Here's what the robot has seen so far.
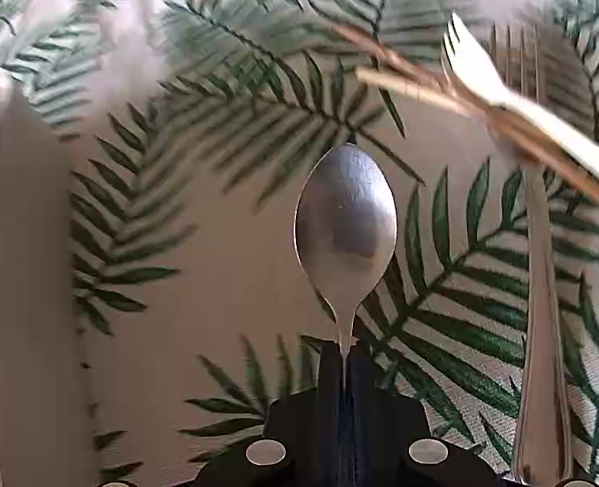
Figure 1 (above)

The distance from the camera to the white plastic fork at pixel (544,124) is 161 mm.
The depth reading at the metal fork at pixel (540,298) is 144 mm.
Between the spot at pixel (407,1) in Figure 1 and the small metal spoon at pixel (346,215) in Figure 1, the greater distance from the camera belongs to the spot at pixel (407,1) in Figure 1.
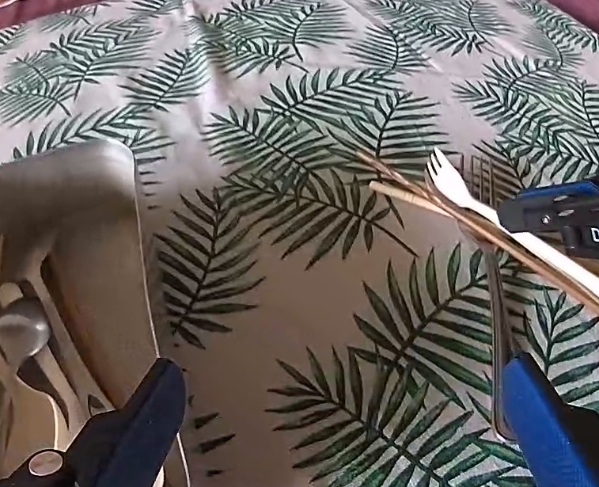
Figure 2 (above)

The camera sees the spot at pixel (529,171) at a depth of 313 mm.
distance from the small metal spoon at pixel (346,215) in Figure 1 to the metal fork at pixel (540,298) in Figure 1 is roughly 70 mm
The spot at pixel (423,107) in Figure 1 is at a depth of 187 mm.
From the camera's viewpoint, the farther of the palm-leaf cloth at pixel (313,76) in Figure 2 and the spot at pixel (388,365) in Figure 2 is the palm-leaf cloth at pixel (313,76) in Figure 2.
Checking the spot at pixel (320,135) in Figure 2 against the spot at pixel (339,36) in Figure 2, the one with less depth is the spot at pixel (320,135) in Figure 2.
